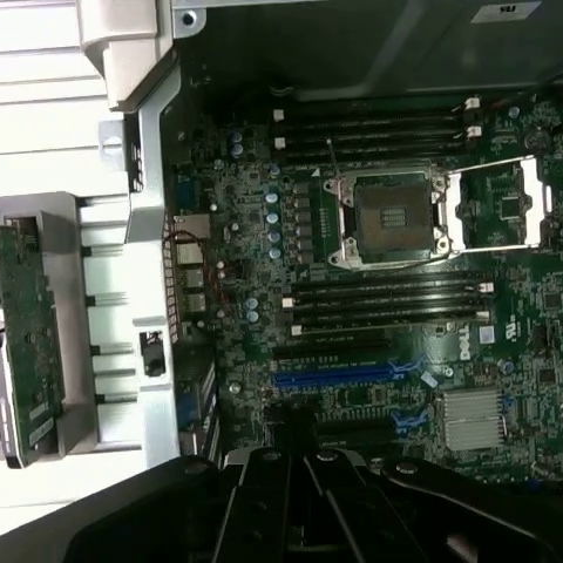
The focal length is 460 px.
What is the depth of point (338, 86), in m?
0.331
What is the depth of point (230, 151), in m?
0.347
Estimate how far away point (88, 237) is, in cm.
36.8
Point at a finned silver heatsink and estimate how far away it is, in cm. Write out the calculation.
Location: (472, 416)
Endpoints: (470, 389), (475, 448)
Size in the image = √((475 − 470)² + (448 − 389)²) = 59 px
Physical size ≈ 4.6 cm
Distance = focal length × physical size ÷ size in the image = 460 × 4.6 ÷ 59 = 35.9 cm
